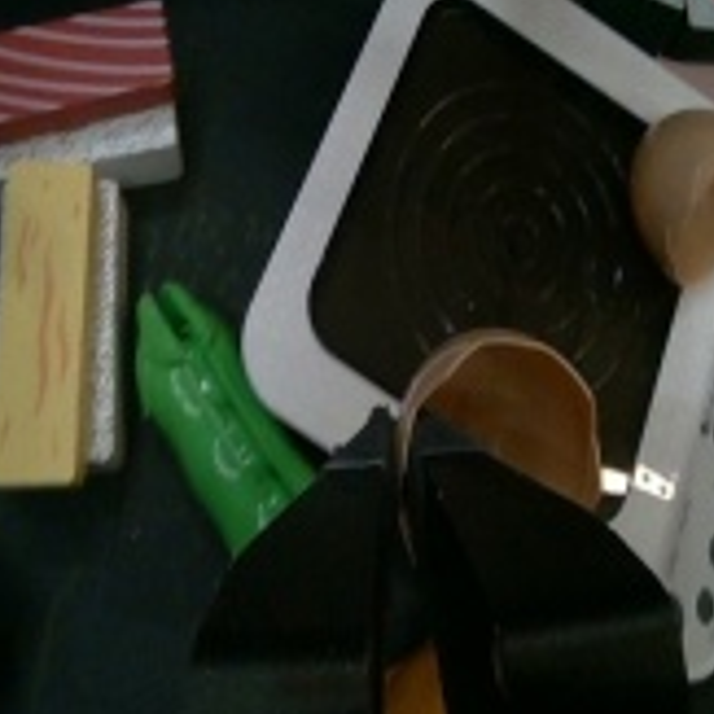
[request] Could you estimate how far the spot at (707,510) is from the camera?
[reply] 21.1 centimeters.
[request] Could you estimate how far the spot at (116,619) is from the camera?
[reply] 21.6 centimeters.
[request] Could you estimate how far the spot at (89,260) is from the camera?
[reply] 20.3 centimeters.
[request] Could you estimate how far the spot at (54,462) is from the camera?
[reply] 19.0 centimeters.
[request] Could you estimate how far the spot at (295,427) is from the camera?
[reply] 19.5 centimeters.
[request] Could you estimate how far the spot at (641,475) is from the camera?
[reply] 20.8 centimeters.
